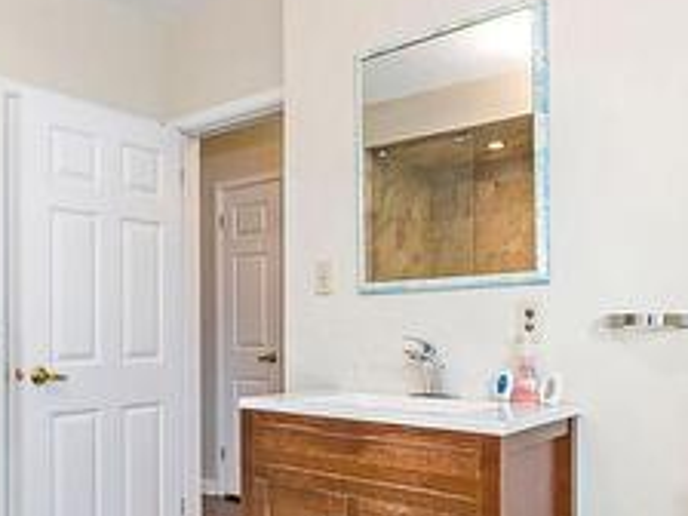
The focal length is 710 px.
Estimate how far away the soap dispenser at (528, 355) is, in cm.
186.1
